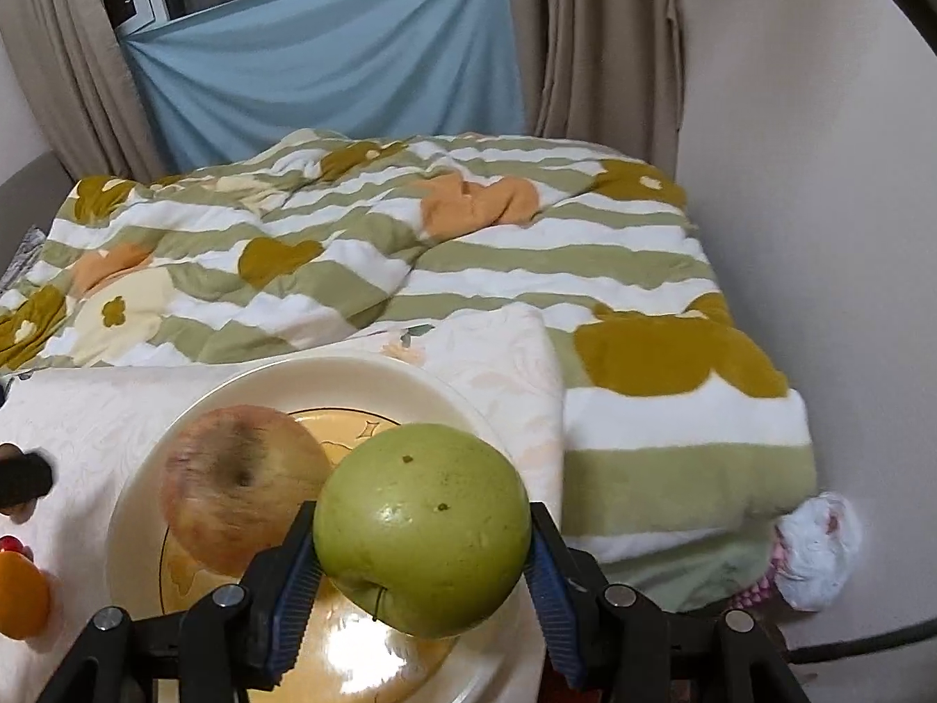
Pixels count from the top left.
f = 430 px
Q1. Jaw opening for the green apple seen at column 424, row 529? Use inches.
A1. The green apple seen at column 424, row 529: about 2 inches.

Q2. Identify the one closer to the camera: the plate seen at column 351, row 376 or the green apple seen at column 424, row 529.
A2. The green apple, it seems.

